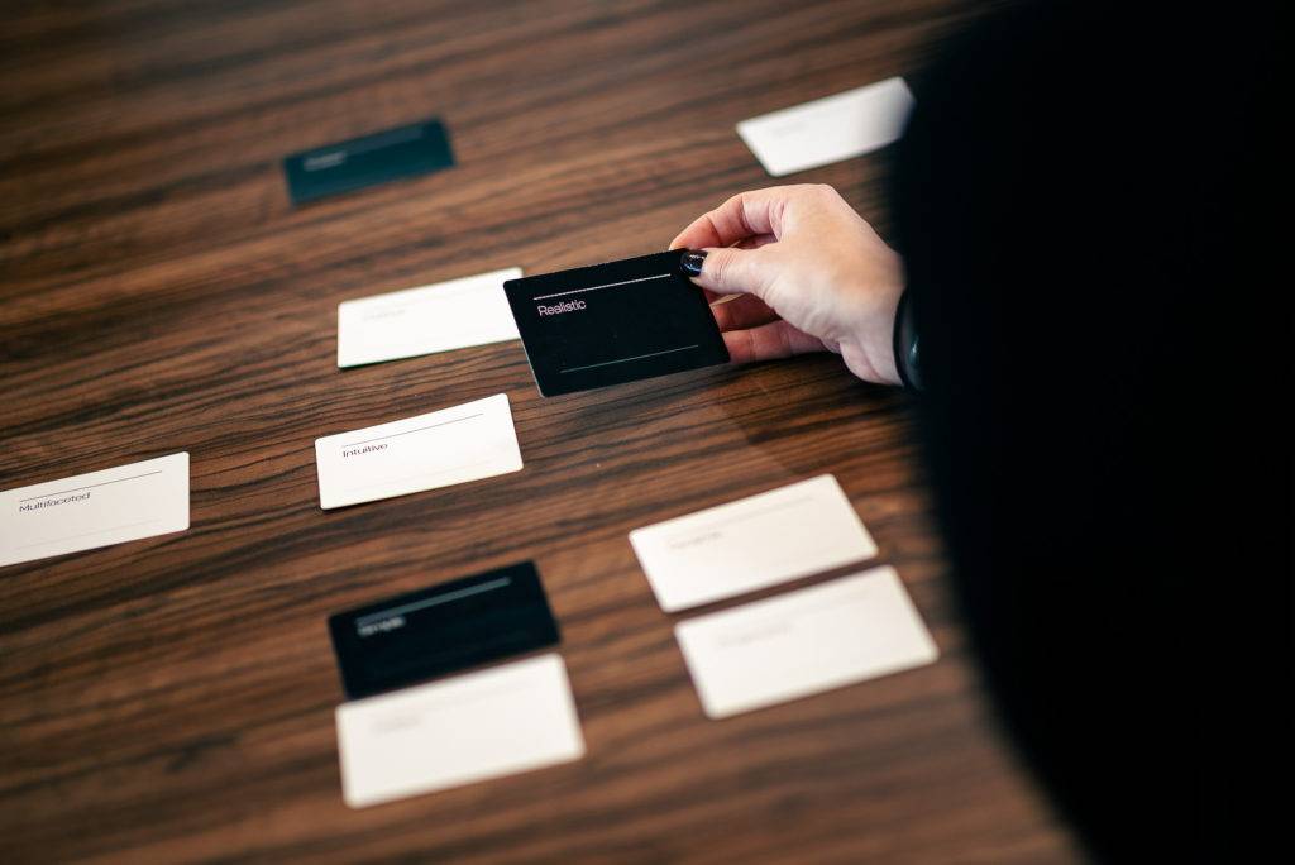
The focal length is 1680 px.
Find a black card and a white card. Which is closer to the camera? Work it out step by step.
Black card: at (612, 323), depth ~ 69.4 cm
White card: at (804, 644), depth ~ 60.4 cm
Compare the depths: 60.4 < 69.4
Closer to the camera: white card
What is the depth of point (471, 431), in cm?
69.6
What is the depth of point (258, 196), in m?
0.844
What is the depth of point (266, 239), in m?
0.815
